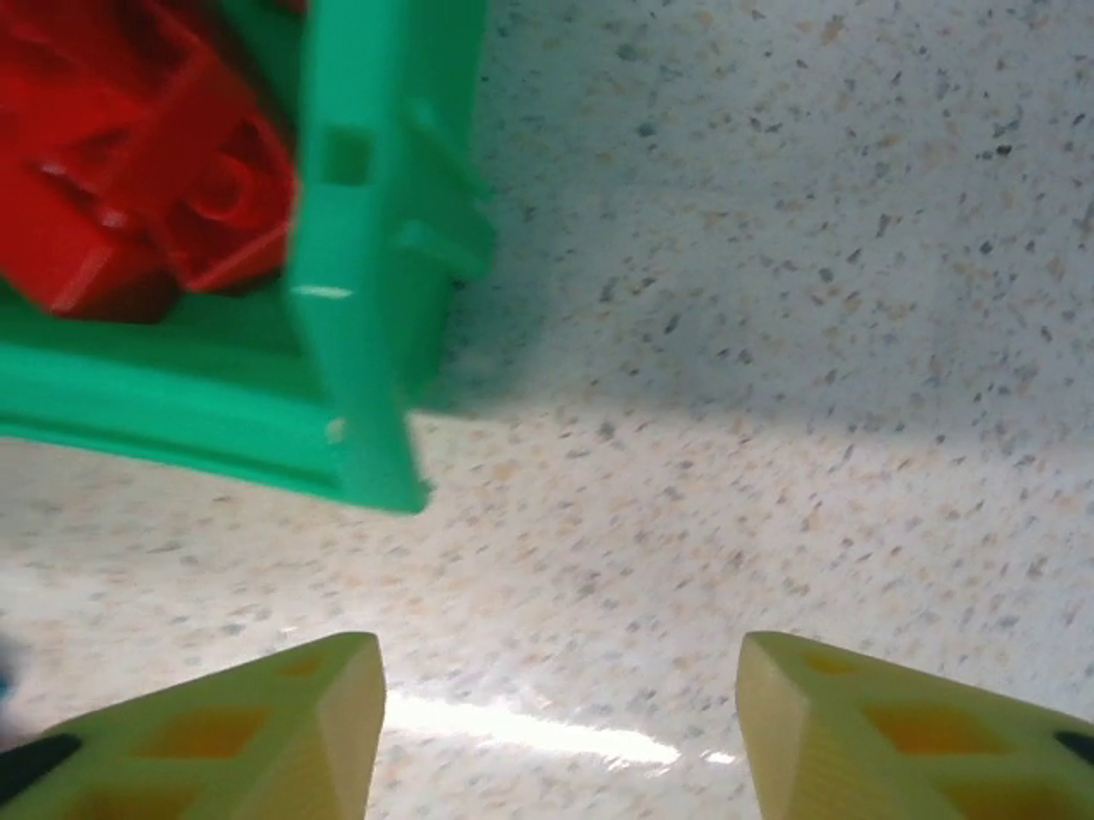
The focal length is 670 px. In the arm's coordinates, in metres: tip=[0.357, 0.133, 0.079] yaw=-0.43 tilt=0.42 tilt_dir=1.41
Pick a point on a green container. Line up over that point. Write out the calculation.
Green container: pixel (286, 385)
Going straight down, the gripper lands at: (592, 547)
Offset right in the picture ≈ -0.054 m
Offset up in the picture ≈ 0.039 m
Picture right, in the arm's axes = (cos(yaw), sin(yaw)) = (cos(-0.43), sin(-0.43)) = (0.909, -0.417)
Picture up, in the arm's axes = (-sin(yaw), cos(yaw)) = (0.417, 0.909)
Move = offset right · picture right + offset up · picture up = -0.054 · (0.909, -0.417) + 0.039 · (0.417, 0.909) = (-0.033, 0.058) m
Goal = tip + move = (0.357, 0.133) + (-0.033, 0.058) = (0.324, 0.191) m
Distance to move = √((-0.033)² + 0.058²) = 0.067 m
Already lined up (within 0.02 m)? 0.067 ≥ 0.02, so no
